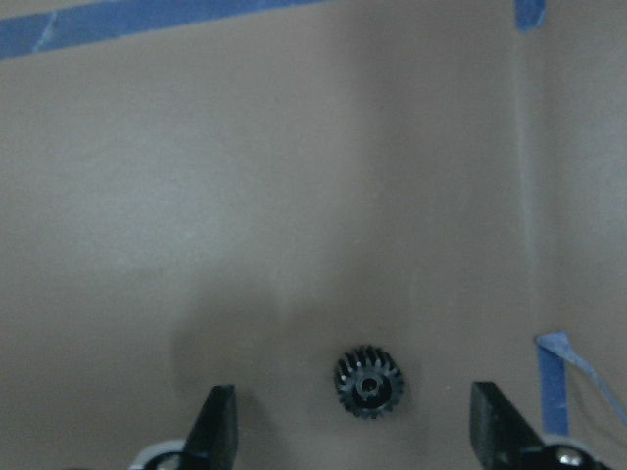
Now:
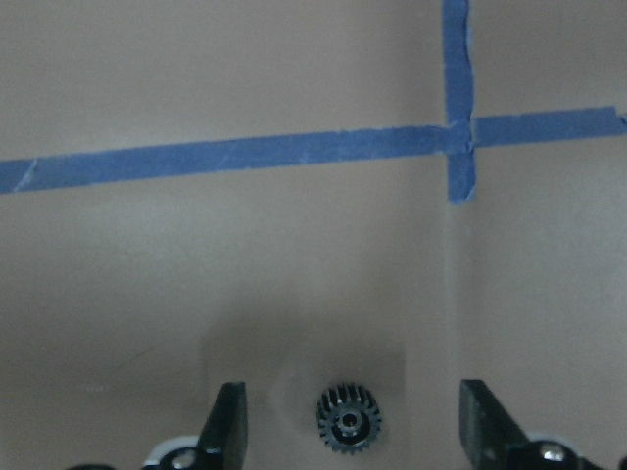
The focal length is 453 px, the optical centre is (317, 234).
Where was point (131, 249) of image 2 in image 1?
[171, 110]
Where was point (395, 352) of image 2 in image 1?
[467, 208]
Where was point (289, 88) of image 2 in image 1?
out of view
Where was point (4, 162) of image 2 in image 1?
[19, 17]
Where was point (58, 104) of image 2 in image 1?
out of view
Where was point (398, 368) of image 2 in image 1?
[471, 227]
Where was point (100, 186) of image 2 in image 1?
[130, 38]
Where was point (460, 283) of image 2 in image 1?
[534, 125]
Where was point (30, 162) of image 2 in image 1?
[49, 15]
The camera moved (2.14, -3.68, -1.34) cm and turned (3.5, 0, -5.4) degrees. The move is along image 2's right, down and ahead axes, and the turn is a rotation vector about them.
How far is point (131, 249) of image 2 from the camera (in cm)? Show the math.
In image 1: (171, 110)
Lens distortion: small
With the camera's turn undone = (171, 110) rotated by (-3.5, 0, 5.4) degrees = (184, 126)
Disparity in y = 126 - 249 = -123 px
Pixels from centre = 126 - 234 = -108 px
Depth = (focal length * move down - pixels from centre * move ahead) / disparity = (453 * (-3.68) - (-108) * (-1.34)) / (-123) = (-1667.04 - 144.72) / (-123) = -1811.76 / (-123) = 14.7 cm
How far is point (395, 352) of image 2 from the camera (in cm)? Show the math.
In image 1: (467, 208)
Lens distortion: small
With the camera's turn undone = (467, 208) rotated by (-3.5, 0, 5.4) degrees = (467, 250)
Disparity in y = 250 - 352 = -102 px
Pixels from centre = 250 - 234 = 16 px
Depth = (focal length * move down - pixels from centre * move ahead) / disparity = (453 * (-3.68) - 16 * (-1.34)) / (-102) = (-1667.04 - (-21.44)) / (-102) = -1645.6 / (-102) = 16.1 cm
